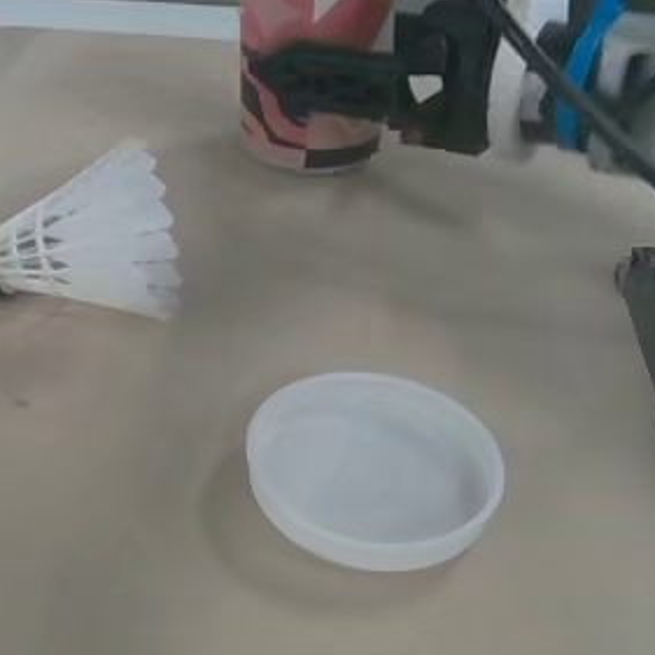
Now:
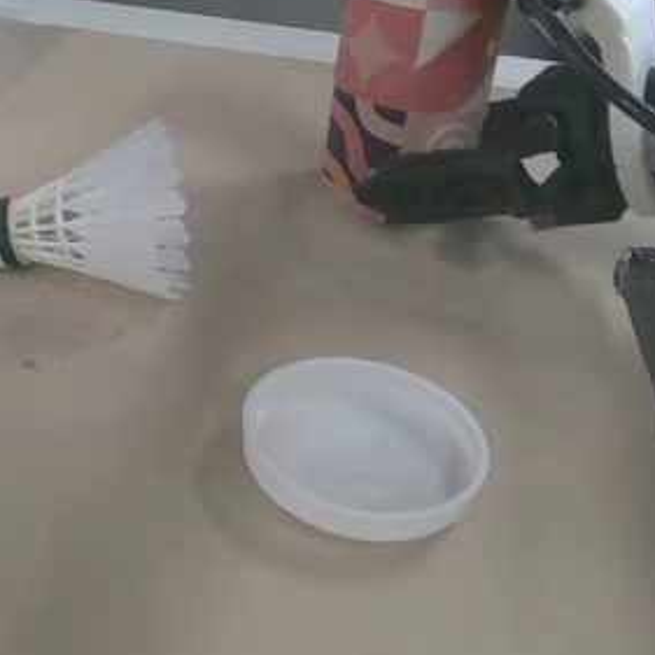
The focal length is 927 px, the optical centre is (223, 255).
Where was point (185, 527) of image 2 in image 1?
[194, 571]
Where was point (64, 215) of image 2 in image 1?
[45, 242]
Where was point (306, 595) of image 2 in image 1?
[325, 636]
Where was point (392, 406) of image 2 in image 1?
[398, 420]
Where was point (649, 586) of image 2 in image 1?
out of view
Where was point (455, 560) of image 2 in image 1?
[475, 583]
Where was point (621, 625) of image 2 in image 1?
[650, 641]
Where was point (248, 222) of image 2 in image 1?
[235, 228]
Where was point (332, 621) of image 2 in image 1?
out of view
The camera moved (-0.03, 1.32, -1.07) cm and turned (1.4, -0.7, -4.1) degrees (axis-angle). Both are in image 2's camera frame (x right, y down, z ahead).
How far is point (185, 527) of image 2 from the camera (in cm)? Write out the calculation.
Match in image 1: (194, 571)
Lens distortion: small
Corrected for the turn = (194, 571) rotated by (-1.4, 0.7, 4.1) degrees = (182, 594)
Parallax in y = 594 - 527 = 67 px
Pixels from centre = 594 - 255 = 339 px
Depth = (focal length * move down - pixels from centre * move ahead) / parallax = (927 * 1.32 - 339 * (-1.07)) / 67 = (1223.64 - (-362.73)) / 67 = 1586.37 / 67 = 23.7 cm
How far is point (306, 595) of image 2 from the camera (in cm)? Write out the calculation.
Match in image 1: (325, 636)
Lens distortion: small
Corrected for the turn = (325, 636) rotated by (-1.4, 0.7, 4.1) degrees = (309, 670)
Parallax in y = 670 - 595 = 75 px
Pixels from centre = 670 - 255 = 415 px
Depth = (focal length * move down - pixels from centre * move ahead) / parallax = (927 * 1.32 - 415 * (-1.07)) / 75 = (1223.64 - (-444.05)) / 75 = 1667.69 / 75 = 22.2 cm
